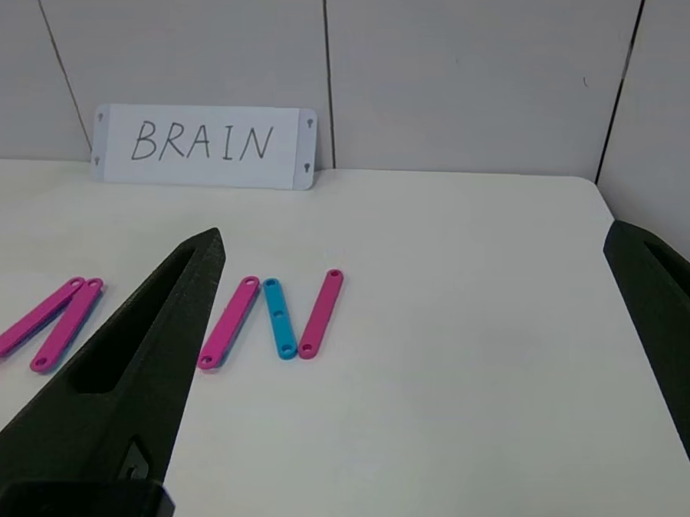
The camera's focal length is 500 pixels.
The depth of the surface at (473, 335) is 47 cm.
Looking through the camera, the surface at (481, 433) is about 38 cm away.
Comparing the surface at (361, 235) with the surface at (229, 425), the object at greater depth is the surface at (361, 235).
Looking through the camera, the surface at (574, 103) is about 66 cm away.
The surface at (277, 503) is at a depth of 35 cm.
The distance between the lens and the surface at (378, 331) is 48 cm.
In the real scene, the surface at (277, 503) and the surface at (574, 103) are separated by 61 cm, point to point.
